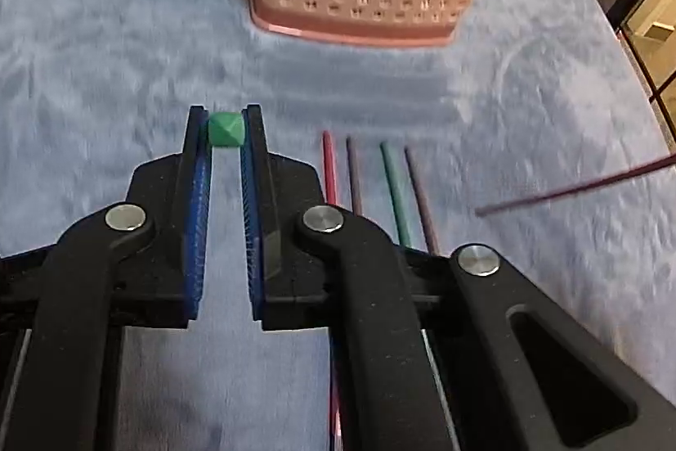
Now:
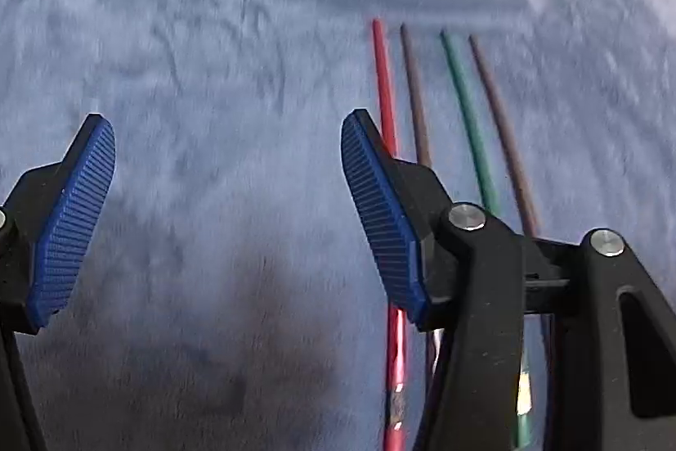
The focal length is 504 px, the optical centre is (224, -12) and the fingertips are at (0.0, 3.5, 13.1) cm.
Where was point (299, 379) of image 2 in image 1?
[263, 426]
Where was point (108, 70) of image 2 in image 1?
[96, 169]
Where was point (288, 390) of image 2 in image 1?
[255, 435]
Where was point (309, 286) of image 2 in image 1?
[269, 354]
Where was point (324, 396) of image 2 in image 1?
[283, 439]
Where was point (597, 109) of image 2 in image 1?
[511, 210]
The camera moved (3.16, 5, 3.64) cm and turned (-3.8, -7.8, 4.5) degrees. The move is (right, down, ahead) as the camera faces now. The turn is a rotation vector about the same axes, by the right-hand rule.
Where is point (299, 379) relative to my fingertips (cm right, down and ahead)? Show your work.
Match in image 1: (263, 426)
Lens distortion: too large to triangulate
Depth ≈ 15.6 cm
Right of the camera ≈ 3.0 cm
Down from the camera ≈ 15.7 cm
From the fingertips = (right, down, depth) - fingertips = (3.0, 15.7, 15.6) - (0.0, 3.5, 13.1) = (3.0, 12.2, 2.5) cm
Between the fingers? no
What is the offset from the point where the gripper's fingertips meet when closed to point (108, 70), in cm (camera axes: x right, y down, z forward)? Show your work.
Match in image 1: (96, 169)
Lens distortion: too large to triangulate
Depth ≈ 25.8 cm
Right of the camera ≈ -6.1 cm
Down from the camera ≈ 4.3 cm
From the fingertips = (right, down, depth) - fingertips = (-6.1, 4.3, 25.8) - (0.0, 3.5, 13.1) = (-6.1, 0.8, 12.7) cm
Between the fingers? no
